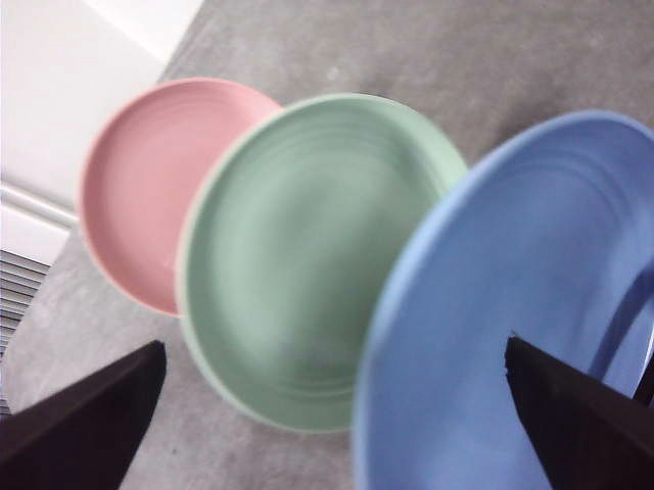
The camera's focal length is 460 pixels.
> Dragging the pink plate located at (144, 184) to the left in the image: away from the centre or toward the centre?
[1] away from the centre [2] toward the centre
1
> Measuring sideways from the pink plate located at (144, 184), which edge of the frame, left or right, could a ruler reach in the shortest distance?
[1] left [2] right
1
